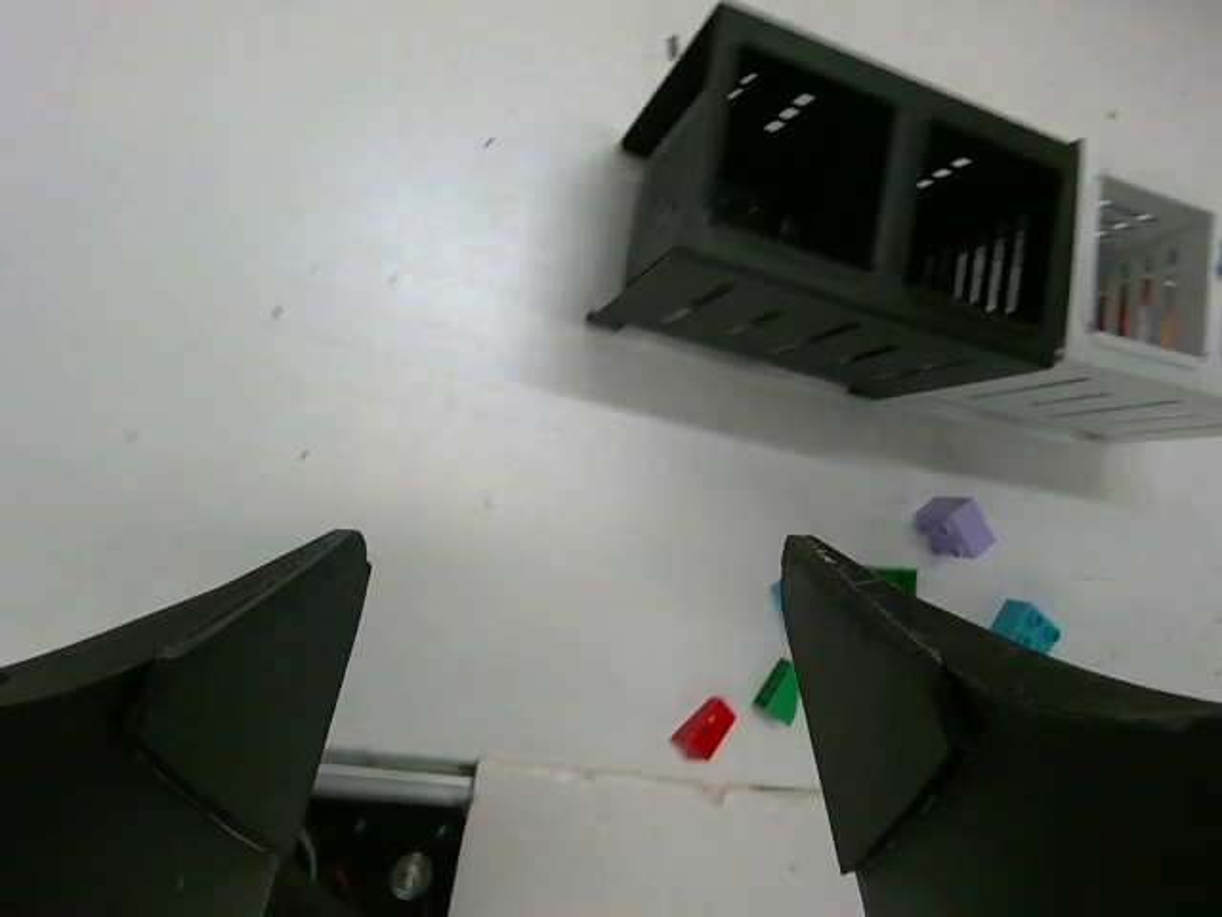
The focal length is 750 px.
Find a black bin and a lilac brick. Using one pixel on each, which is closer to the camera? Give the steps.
Black bin: pixel (850, 228), depth ≈ 34.0 cm
Lilac brick: pixel (951, 524), depth ≈ 44.0 cm
Depths: 34.0 < 44.0
Answer: black bin
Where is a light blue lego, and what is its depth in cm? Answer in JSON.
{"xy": [1020, 621], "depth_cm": 46.6}
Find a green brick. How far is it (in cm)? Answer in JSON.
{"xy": [774, 702], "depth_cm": 42.3}
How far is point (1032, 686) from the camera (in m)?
0.074
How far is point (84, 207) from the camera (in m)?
0.345
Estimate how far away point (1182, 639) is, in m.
0.528
